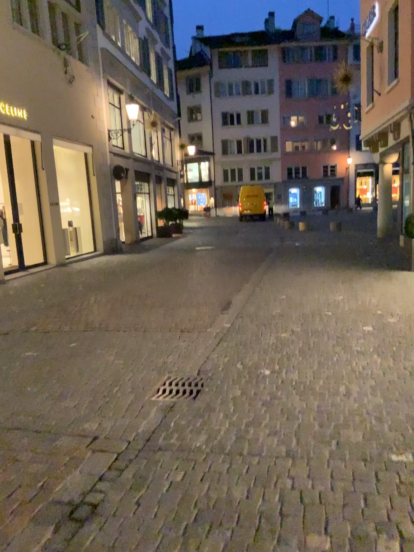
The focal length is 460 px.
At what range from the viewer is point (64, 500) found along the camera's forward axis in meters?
2.24

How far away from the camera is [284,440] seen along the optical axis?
2641 mm

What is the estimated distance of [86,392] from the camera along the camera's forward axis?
11.6 ft

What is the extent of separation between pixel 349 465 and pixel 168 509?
0.94m

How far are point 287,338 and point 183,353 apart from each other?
3.49 ft

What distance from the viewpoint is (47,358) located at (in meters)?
4.39

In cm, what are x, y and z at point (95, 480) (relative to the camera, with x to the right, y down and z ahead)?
(-58, 110, 238)

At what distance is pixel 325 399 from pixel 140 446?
1.30 meters

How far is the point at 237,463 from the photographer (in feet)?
8.00

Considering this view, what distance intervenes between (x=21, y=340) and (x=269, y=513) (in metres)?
3.77

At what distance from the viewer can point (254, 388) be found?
3.45 m

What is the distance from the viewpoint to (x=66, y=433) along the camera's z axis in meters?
2.91

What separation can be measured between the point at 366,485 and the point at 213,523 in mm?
756

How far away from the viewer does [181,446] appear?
2.67 meters

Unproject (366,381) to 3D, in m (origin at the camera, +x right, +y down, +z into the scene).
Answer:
(1.19, 0.83, 3.39)

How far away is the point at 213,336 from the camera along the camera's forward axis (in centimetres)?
491

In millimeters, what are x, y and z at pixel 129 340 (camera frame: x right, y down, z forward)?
(-820, 757, 4883)
